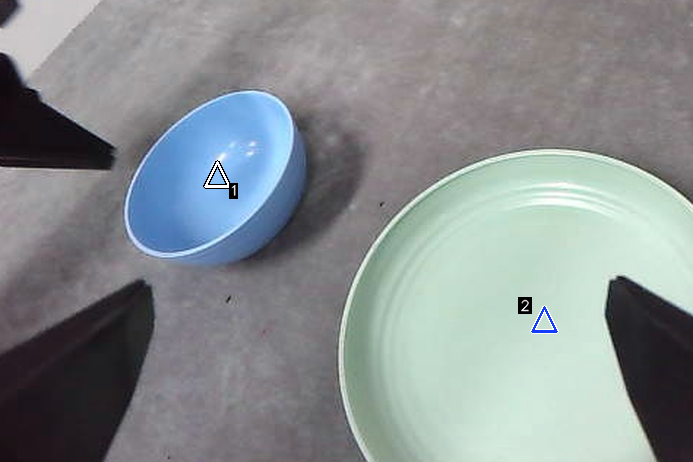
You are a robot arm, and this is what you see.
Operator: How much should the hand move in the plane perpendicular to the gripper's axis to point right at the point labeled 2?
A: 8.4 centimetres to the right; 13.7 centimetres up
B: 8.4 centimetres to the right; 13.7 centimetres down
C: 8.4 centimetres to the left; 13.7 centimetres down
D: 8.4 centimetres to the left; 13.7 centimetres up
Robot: B
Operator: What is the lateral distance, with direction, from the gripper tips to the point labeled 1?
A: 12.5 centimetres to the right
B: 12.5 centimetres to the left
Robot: B
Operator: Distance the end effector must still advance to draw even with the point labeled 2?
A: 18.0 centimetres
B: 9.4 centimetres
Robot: A
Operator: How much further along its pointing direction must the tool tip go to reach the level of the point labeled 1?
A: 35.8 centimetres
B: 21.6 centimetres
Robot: A
